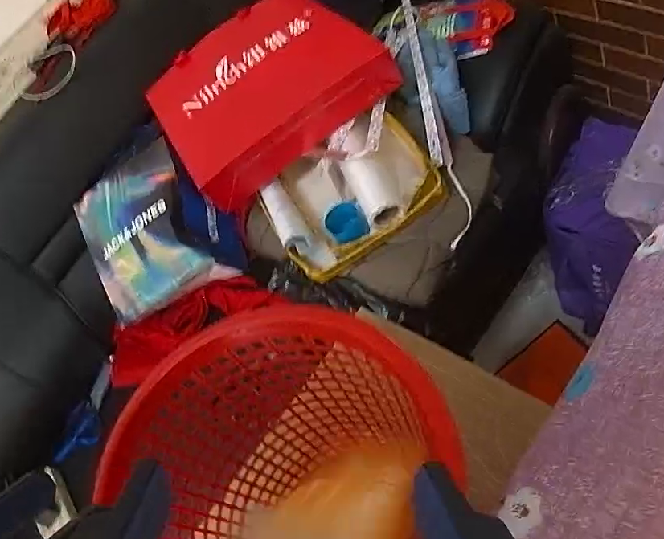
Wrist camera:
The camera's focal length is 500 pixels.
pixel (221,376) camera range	290 mm.
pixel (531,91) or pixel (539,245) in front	Pixel (531,91).
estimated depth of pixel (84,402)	900 mm.
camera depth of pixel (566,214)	832 mm.
